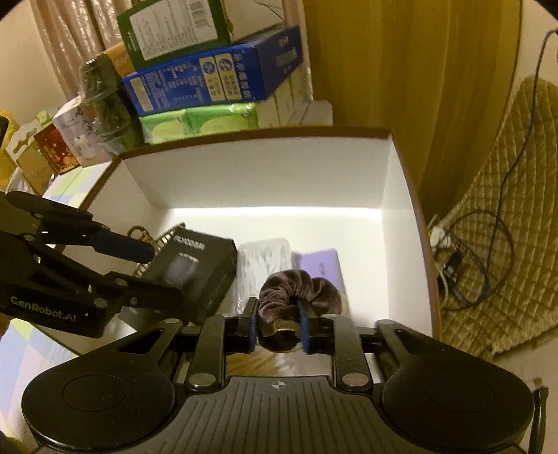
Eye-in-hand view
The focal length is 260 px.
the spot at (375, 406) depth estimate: 2 in.
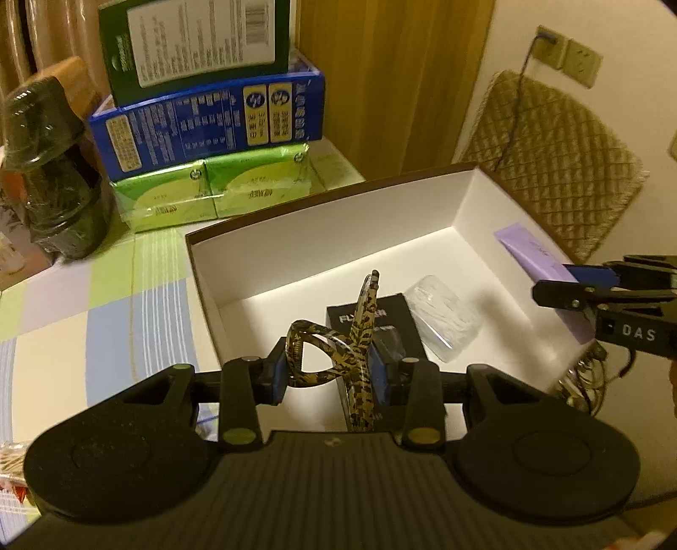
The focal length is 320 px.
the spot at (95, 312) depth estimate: 12 in.
